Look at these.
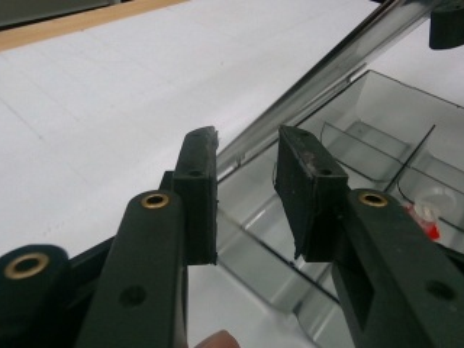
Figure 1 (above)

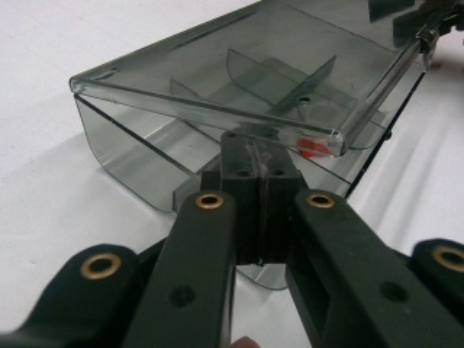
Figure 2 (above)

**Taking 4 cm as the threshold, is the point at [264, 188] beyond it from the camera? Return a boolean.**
true

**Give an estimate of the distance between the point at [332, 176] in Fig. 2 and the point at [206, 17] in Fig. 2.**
21.8 cm

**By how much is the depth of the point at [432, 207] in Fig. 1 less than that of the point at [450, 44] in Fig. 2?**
16.2 cm

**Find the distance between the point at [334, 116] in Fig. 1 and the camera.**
22.7 cm

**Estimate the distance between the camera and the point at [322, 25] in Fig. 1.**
42.5 cm

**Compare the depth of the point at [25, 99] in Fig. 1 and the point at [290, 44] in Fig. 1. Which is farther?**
the point at [290, 44] in Fig. 1

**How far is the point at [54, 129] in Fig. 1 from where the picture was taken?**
23.4 cm

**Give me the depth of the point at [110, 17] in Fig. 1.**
40.6 cm

